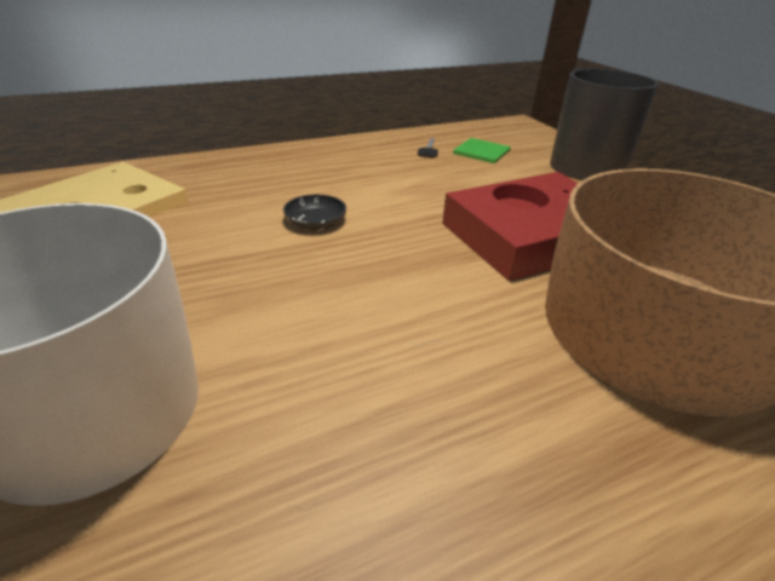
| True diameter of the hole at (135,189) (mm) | 19 millimetres |
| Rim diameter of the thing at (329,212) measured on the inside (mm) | 48 millimetres |
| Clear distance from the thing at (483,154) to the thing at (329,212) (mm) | 186 millimetres |
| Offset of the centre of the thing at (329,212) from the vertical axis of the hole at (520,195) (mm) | 168 millimetres |
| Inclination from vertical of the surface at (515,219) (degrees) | 90° |
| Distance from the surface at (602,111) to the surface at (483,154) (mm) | 125 millimetres |
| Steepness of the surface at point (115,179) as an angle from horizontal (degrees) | 0° |
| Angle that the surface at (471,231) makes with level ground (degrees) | 90° |
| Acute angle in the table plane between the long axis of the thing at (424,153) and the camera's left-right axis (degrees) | 79° |
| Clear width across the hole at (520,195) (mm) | 46 millimetres |
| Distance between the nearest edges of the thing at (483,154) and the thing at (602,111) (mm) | 47 millimetres |
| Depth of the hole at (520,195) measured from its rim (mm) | 14 millimetres |
